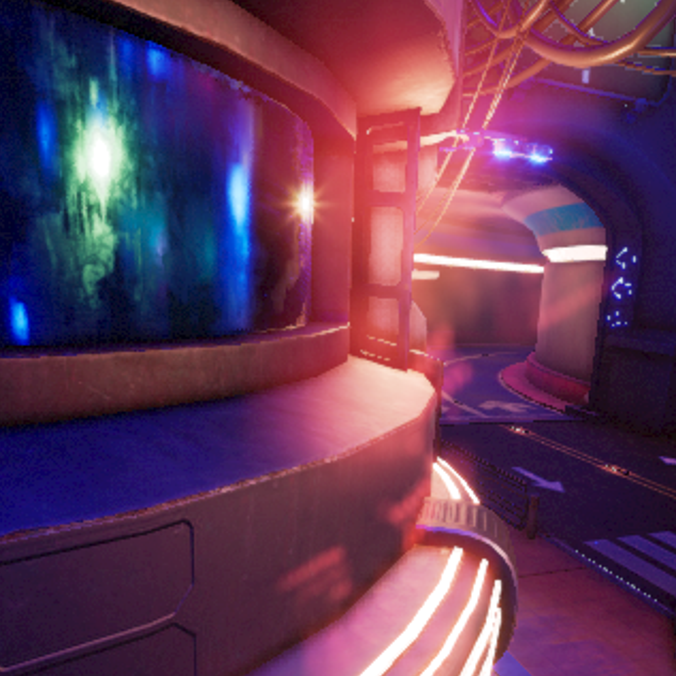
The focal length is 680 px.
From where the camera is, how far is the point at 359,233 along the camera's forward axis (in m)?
4.37

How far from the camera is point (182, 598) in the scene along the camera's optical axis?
1939 mm

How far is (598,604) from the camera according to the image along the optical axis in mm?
12229

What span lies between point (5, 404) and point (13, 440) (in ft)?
0.41

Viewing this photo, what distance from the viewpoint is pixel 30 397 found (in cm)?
217

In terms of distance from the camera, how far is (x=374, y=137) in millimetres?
4606

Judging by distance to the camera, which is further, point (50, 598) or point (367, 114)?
point (367, 114)

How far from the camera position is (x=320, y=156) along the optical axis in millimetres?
4193

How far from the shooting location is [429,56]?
11.3 feet

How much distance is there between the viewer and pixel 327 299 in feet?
14.0

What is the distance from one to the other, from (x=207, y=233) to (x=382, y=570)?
1.59 m

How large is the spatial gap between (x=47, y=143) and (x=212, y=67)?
0.78 m

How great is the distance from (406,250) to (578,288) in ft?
116

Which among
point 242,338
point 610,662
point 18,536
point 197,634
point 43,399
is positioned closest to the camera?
point 18,536

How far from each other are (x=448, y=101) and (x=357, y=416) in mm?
2550

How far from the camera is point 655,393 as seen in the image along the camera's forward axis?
2915 cm

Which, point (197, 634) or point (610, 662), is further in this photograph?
point (610, 662)

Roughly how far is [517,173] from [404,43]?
100ft

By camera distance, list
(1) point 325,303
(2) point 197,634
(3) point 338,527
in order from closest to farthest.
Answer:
(2) point 197,634 < (3) point 338,527 < (1) point 325,303

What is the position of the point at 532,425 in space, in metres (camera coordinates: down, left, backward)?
(4.08, -9.00, -30.40)

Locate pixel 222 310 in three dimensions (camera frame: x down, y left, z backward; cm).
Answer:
(-9, 47, -302)

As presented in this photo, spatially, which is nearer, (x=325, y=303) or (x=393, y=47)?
(x=393, y=47)

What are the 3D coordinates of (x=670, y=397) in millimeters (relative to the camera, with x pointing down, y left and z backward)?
(2633, -14749, -28586)
